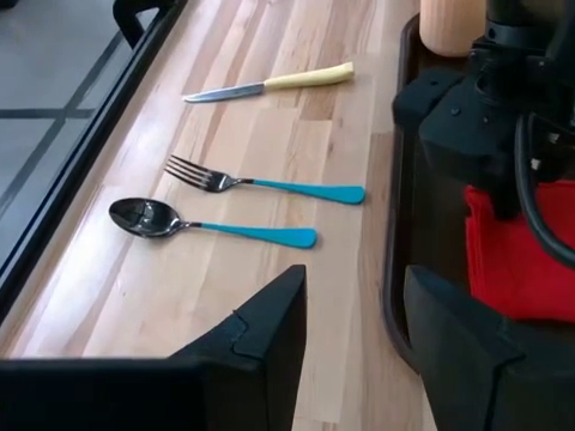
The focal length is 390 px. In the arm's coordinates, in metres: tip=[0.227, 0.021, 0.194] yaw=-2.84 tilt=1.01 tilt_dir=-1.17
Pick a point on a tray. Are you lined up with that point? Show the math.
Tray: pixel (428, 210)
Where the gripper would land if lowered straight down: (385, 418)
Error right in the picture ~ 0.053 m
Error up in the picture ~ 0.163 m
Picture right, in the arm's axes = (cos(yaw), sin(yaw)) = (cos(-2.84), sin(-2.84)) = (-0.955, -0.297)
Picture up, in the arm's axes = (-sin(yaw), cos(yaw)) = (0.297, -0.955)
Move = error right * picture right + error up * picture up = 0.053 * (-0.955, -0.297) + 0.163 * (0.297, -0.955) = (-0.002, -0.171) m
Target = tip + move = (0.227, 0.021) + (-0.002, -0.171) = (0.225, -0.150) m
Length of the move = sqrt((-0.002)**2 + (-0.171)**2) = 0.171 m
Lined up (within 0.02 m)? 0.171 >= 0.02, so no
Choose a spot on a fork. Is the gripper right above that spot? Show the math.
Fork: pixel (210, 180)
Where the gripper would land if lowered straight down: (385, 418)
Error right in the picture ~ -0.157 m
Error up in the picture ~ 0.222 m
Picture right, in the arm's axes = (cos(yaw), sin(yaw)) = (cos(-2.84), sin(-2.84)) = (-0.955, -0.297)
Picture up, in the arm's axes = (-sin(yaw), cos(yaw)) = (0.297, -0.955)
Move = error right * picture right + error up * picture up = -0.157 * (-0.955, -0.297) + 0.222 * (0.297, -0.955) = (0.216, -0.165) m
Target = tip + move = (0.227, 0.021) + (0.216, -0.165) = (0.443, -0.144) m
Length of the move = sqrt(0.216**2 + (-0.165)**2) = 0.272 m
Lined up (within 0.02 m)? 0.272 >= 0.02, so no
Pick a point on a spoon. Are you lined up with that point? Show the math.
Spoon: pixel (146, 217)
Where the gripper would land if lowered straight down: (385, 418)
Error right in the picture ~ -0.207 m
Error up in the picture ~ 0.171 m
Picture right, in the arm's axes = (cos(yaw), sin(yaw)) = (cos(-2.84), sin(-2.84)) = (-0.955, -0.297)
Picture up, in the arm's axes = (-sin(yaw), cos(yaw)) = (0.297, -0.955)
Move = error right * picture right + error up * picture up = -0.207 * (-0.955, -0.297) + 0.171 * (0.297, -0.955) = (0.248, -0.102) m
Target = tip + move = (0.227, 0.021) + (0.248, -0.102) = (0.475, -0.081) m
Length of the move = sqrt(0.248**2 + (-0.102)**2) = 0.268 m
Lined up (within 0.02 m)? 0.268 >= 0.02, so no
